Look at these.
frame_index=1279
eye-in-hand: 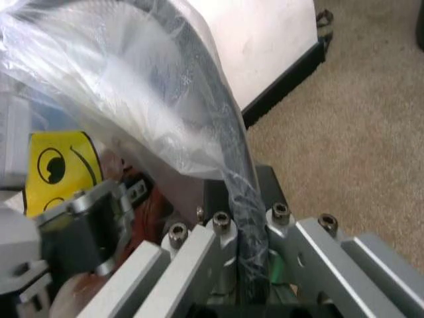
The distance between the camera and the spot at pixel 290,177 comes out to 46.4 centimetres.
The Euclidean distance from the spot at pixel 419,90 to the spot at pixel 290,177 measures 26.9 centimetres.
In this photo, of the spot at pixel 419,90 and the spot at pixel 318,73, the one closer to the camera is the spot at pixel 419,90.
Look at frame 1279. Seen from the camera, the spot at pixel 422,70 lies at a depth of 42.5 centimetres.
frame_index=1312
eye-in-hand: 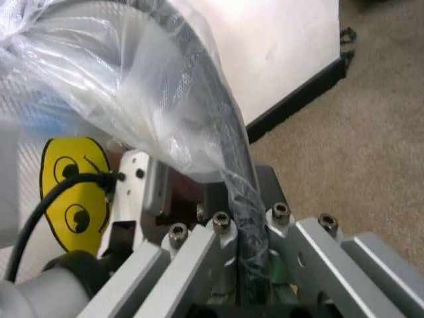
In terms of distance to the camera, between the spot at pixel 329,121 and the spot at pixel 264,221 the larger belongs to the spot at pixel 329,121.
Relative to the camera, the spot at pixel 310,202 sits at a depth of 44.7 centimetres.
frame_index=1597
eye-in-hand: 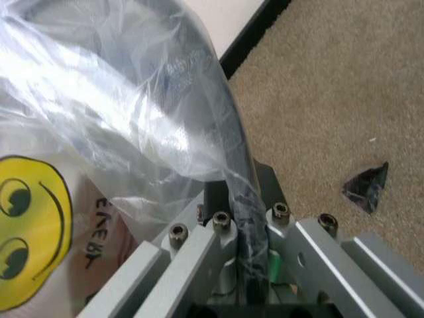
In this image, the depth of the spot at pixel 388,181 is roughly 29.8 centimetres.
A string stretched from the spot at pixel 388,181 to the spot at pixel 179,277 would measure 35.0 centimetres.
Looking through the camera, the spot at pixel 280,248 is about 8.8 centimetres away.
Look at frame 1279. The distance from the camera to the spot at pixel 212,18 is 42.2 centimetres.
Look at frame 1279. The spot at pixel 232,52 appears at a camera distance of 46.7 centimetres.
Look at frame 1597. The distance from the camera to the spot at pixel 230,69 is 52.1 centimetres.
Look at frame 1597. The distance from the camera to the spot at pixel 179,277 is 6.5 centimetres.
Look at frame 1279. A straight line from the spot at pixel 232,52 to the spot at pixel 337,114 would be 25.7 centimetres long.
